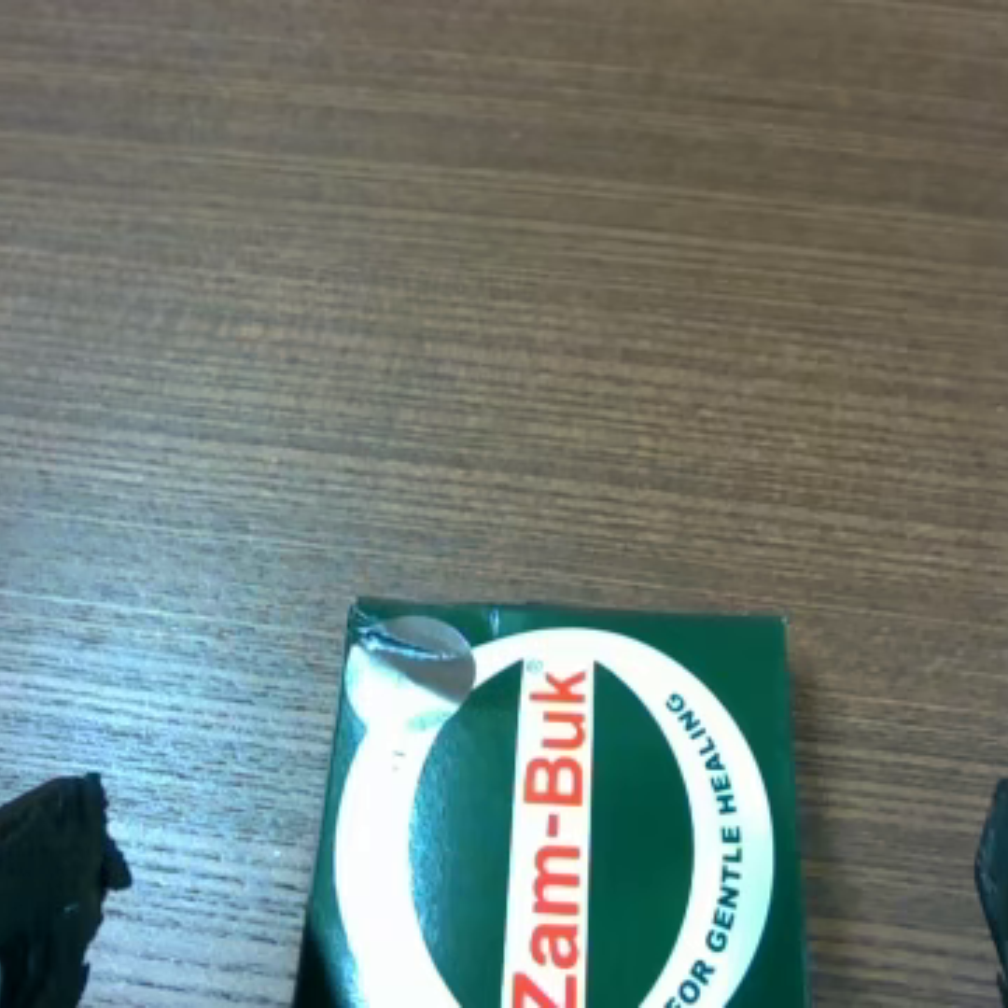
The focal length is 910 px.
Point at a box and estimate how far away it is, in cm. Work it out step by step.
Position in the image: (558, 869)
Edges: (329, 803), (793, 803)
Size in pixels = 793 − 329 = 464 px
Actual size ≈ 6.1 cm
Distance = focal length × actual size / size in pixels = 910 × 6.1 / 464 = 12.0 cm
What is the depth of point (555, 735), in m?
0.121
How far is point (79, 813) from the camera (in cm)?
9.0
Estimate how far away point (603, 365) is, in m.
0.180
